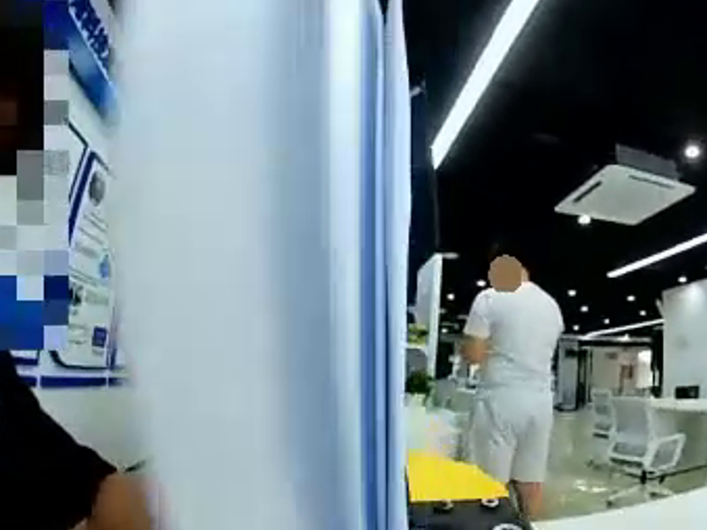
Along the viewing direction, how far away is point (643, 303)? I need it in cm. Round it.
489 centimetres from the camera.
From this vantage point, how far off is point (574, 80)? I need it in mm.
Looks like 2398 millimetres.
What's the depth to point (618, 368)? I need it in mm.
Roughly 4722 millimetres from the viewpoint.
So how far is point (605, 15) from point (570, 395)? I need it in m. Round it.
Around 4.36 metres, point to point.
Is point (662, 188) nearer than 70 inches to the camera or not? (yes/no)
No
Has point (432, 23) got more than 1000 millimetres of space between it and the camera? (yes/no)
Yes
